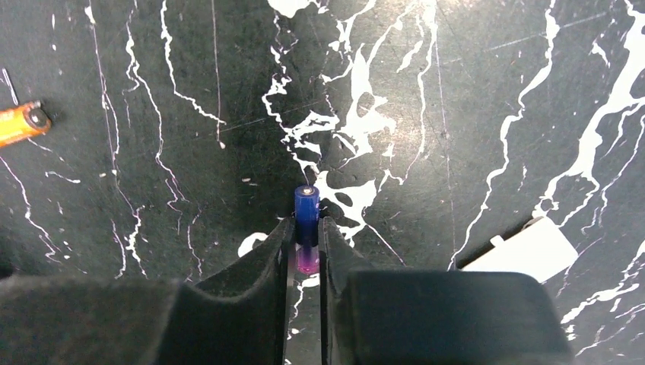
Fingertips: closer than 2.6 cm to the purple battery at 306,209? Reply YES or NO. YES.
